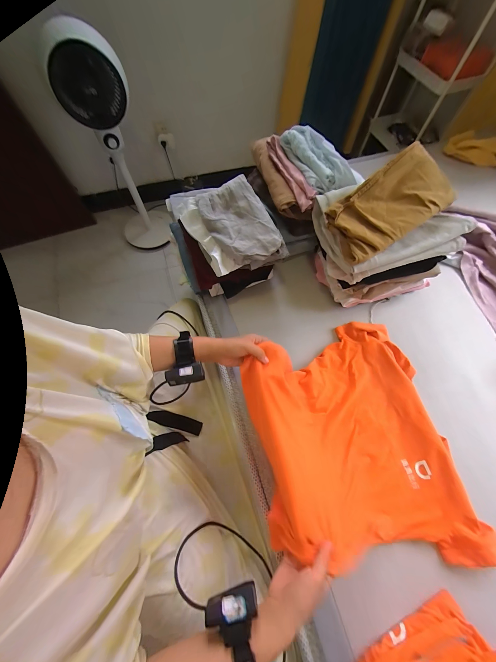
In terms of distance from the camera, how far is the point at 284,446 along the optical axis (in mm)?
450

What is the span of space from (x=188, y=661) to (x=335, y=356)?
0.550 meters

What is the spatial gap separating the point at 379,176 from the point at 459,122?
1.213 metres

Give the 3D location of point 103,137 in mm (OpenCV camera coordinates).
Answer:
(-614, -824, 993)

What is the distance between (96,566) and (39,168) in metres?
1.843

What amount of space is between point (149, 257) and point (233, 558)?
1.439 metres

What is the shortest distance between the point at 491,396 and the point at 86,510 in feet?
2.865

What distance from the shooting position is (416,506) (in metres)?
0.477

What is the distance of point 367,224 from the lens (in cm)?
48.7

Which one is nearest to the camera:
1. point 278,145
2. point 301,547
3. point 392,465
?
point 301,547

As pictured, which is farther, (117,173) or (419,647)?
(117,173)

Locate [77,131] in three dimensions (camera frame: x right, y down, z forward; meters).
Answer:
(-0.694, -0.812, 0.952)

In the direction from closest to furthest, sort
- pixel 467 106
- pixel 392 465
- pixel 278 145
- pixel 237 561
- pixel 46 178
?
pixel 237 561 → pixel 392 465 → pixel 278 145 → pixel 467 106 → pixel 46 178

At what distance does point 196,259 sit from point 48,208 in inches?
58.26

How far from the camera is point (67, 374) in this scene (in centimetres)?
30.1

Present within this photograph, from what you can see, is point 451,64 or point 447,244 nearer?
point 447,244

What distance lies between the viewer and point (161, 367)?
0.449 metres

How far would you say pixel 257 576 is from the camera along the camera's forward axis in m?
0.450

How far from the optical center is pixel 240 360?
1.552 feet

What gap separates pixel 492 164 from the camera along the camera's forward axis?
93.8cm

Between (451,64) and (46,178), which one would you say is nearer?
(451,64)

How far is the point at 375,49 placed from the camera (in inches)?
46.43

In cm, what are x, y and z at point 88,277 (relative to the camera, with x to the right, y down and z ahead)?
(-91.1, -30.8, 133.4)
